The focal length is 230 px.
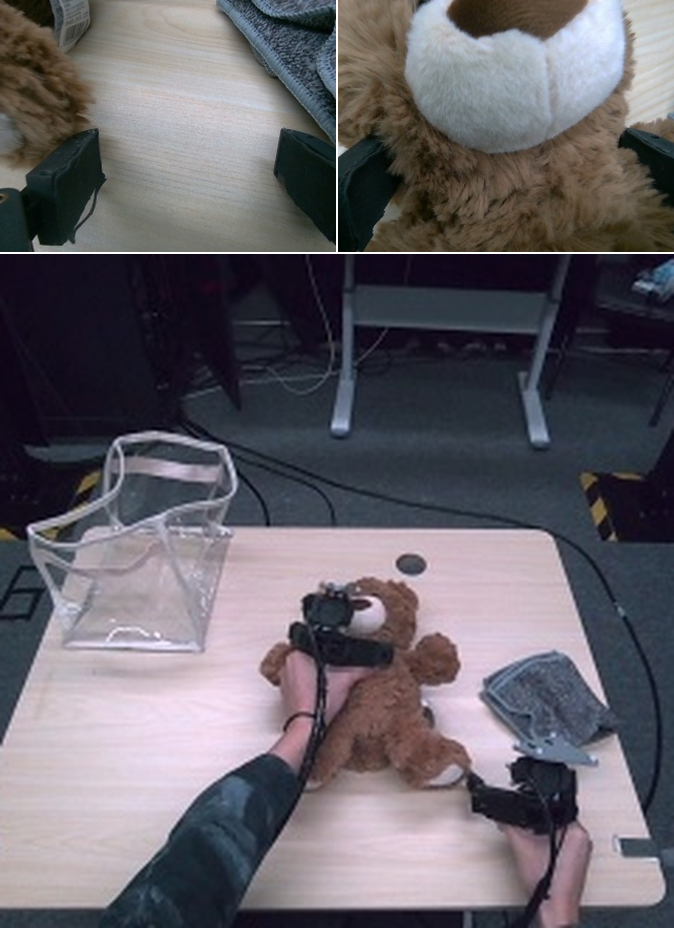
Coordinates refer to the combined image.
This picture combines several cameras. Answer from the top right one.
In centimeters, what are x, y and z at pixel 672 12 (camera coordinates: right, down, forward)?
(19.5, -13.4, 28.4)

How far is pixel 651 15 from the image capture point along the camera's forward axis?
10.65 inches

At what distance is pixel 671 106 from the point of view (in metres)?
0.22

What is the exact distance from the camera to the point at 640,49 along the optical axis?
0.24 metres

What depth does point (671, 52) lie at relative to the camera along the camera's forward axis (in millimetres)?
252

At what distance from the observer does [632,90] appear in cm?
21.4

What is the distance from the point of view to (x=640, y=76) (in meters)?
0.23

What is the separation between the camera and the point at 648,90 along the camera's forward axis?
0.721 feet

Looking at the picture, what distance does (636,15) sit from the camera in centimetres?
26.3

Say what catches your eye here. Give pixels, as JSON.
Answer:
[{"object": "white muzzle", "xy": [512, 83]}]
